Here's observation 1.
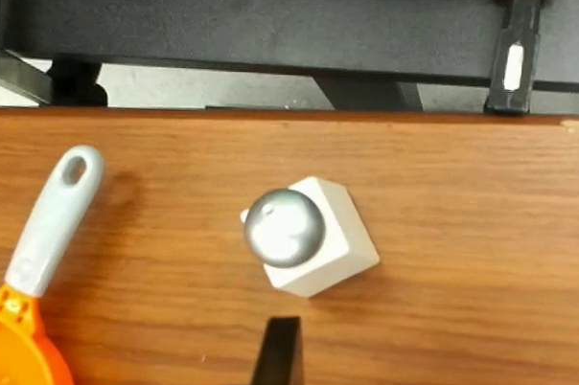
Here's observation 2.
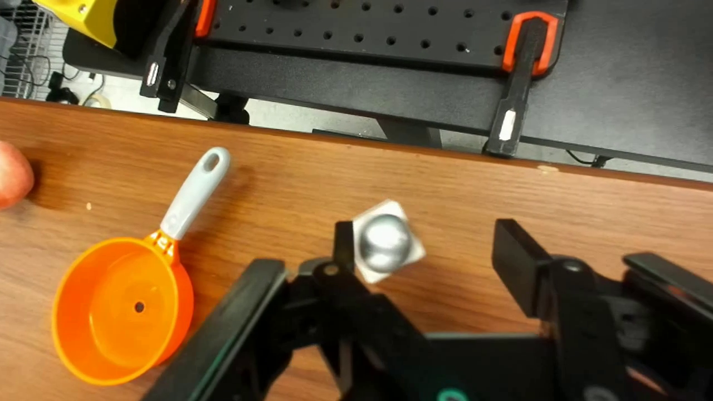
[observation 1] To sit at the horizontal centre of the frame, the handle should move right.
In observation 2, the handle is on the left.
